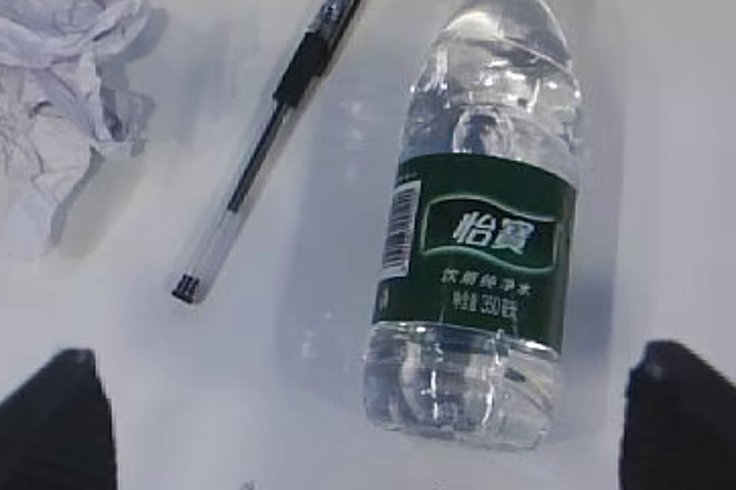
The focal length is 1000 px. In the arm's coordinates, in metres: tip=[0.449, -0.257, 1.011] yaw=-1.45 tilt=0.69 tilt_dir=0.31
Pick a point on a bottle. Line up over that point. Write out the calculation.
Bottle: at (462, 354)
Where the gripper would land: (438, 401)
Offset right in the image ≈ 0.008 m
Offset up in the image ≈ 0.012 m
Image right, in the arm's axes = (cos(yaw), sin(yaw)) = (cos(-1.45), sin(-1.45)) = (0.121, -0.993)
Image up, in the arm's axes = (-sin(yaw), cos(yaw)) = (0.993, 0.121)
Move = offset right * image right + offset up * image up = 0.008 * (0.121, -0.993) + 0.012 * (0.993, 0.121) = (0.013, -0.006) m
Goal = tip + move = (0.449, -0.257) + (0.013, -0.006) = (0.462, -0.263) m
Length of the move = sqrt(0.013^2 + (-0.006)^2) = 0.014 m
Lined up before the move (within 0.02 m)? 0.014 < 0.02, so yes
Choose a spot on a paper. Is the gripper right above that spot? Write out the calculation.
Paper: at (25, 25)
Where the gripper would land: (438, 401)
Offset right in the image ≈ -0.146 m
Offset up in the image ≈ 0.133 m
Image right, in the arm's axes = (cos(yaw), sin(yaw)) = (cos(-1.45), sin(-1.45)) = (0.121, -0.993)
Image up, in the arm's axes = (-sin(yaw), cos(yaw)) = (0.993, 0.121)
Move = offset right * image right + offset up * image up = -0.146 * (0.121, -0.993) + 0.133 * (0.993, 0.121) = (0.114, 0.161) m
Goal = tip + move = (0.449, -0.257) + (0.114, 0.161) = (0.563, -0.096) m
Length of the move = sqrt(0.114^2 + 0.161^2) = 0.197 m
Lined up (within 0.02 m)? 0.197 >= 0.02, so no
